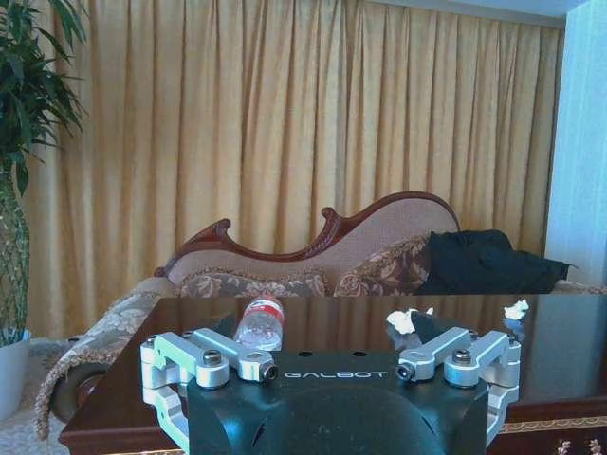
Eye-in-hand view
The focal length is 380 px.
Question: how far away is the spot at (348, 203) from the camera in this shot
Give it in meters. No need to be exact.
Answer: 2.63

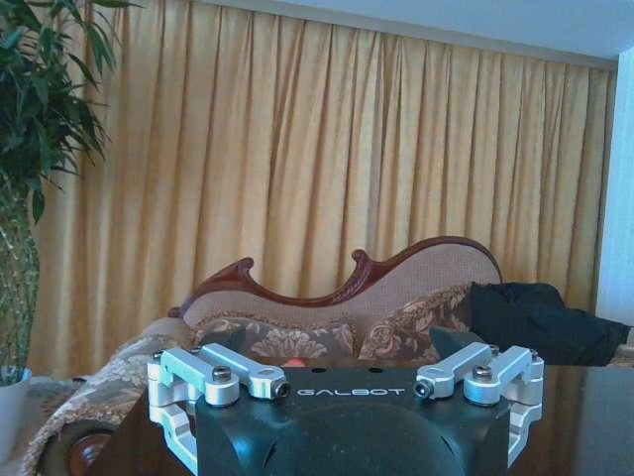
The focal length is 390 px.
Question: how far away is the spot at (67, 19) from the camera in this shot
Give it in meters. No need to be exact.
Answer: 1.97

